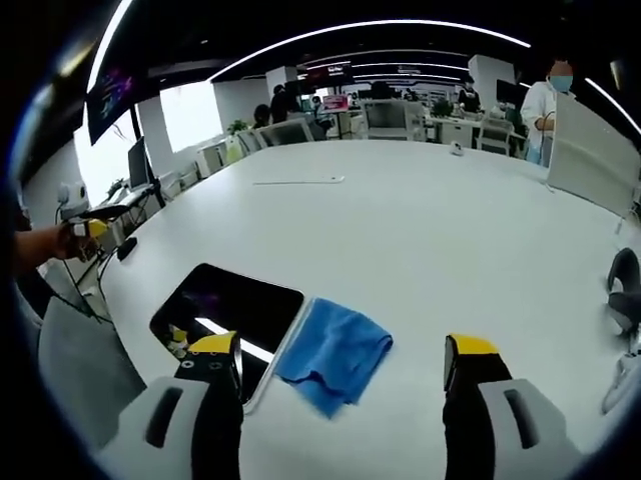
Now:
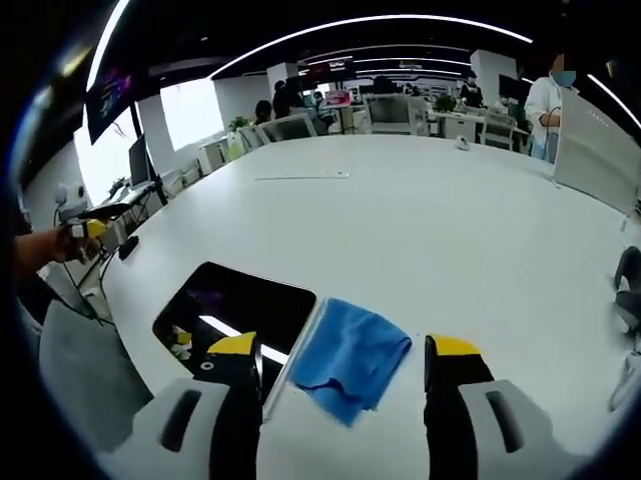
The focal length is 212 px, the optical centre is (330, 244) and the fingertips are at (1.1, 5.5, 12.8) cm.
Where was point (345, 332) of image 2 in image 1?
[328, 330]
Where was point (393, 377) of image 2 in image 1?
[374, 374]
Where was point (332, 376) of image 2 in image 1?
[313, 369]
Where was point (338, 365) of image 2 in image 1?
[320, 361]
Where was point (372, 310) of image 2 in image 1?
[356, 310]
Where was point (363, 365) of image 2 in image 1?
[345, 362]
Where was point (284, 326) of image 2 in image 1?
[274, 325]
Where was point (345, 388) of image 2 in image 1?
[326, 382]
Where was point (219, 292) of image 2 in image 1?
[216, 294]
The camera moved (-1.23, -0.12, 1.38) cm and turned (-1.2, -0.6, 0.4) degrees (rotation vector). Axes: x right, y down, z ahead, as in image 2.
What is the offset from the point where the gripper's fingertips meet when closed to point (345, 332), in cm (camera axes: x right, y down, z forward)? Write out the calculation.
Match in image 1: (328, 330)
Lens distortion: small
Without the rotation = (328, 330) rotated by (1.2, 0.6, -0.4) degrees = (331, 325)
Disparity in x = 331 - 345 = -14 px
Pixels from centre = 331 - 330 = 1 px
Depth = (focal length * move right - pixels from centre * move ahead) / disparity = (212 * (-1.23) - 1 * 1.38) / (-14) = (-260.76 - 1.38) / (-14) = -262.14 / (-14) = 18.7 cm
Right of the camera ≈ 1.4 cm
Down from the camera ≈ 8.3 cm
Offset = (right, down, depth) - fingertips = (1.4, 8.3, 18.7) - (1.1, 5.5, 12.8) = (0.3, 2.8, 5.9) cm
Between the fingers? no
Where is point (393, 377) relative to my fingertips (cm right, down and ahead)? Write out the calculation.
Match in image 1: (374, 374)
Lens distortion: too large to triangulate
Depth by eye ≈ 15.4 cm
Right of the camera ≈ 5.5 cm
Down from the camera ≈ 11.8 cm
Offset = (right, down, depth) - fingertips = (5.5, 11.8, 15.4) - (1.1, 5.5, 12.8) = (4.4, 6.3, 2.6) cm
Between the fingers? no
